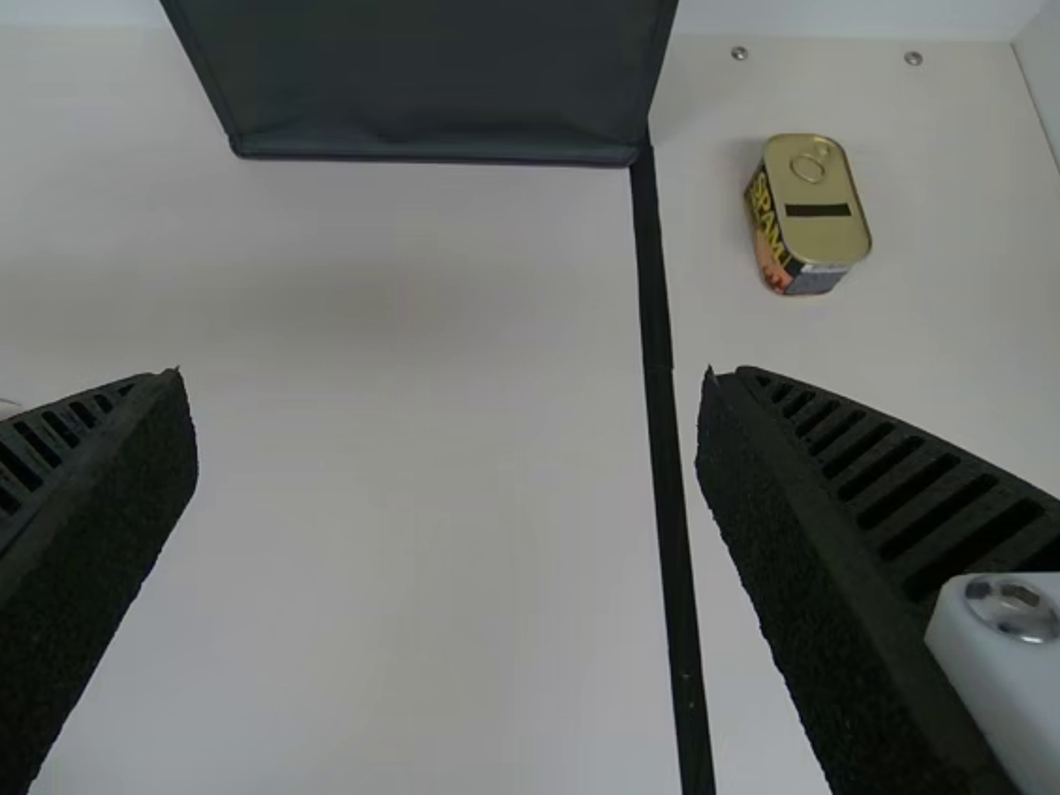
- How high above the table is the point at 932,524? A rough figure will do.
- 35 cm.
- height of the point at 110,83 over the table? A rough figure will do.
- 0 cm.
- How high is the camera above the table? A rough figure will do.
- 43 cm.
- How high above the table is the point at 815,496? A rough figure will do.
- 35 cm.
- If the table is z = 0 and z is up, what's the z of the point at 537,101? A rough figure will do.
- 6 cm.
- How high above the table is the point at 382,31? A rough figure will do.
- 11 cm.
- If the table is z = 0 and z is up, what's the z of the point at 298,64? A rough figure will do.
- 8 cm.
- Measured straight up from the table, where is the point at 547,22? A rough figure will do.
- 12 cm.
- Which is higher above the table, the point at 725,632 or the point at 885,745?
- The point at 885,745.
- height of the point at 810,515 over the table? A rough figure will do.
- 35 cm.
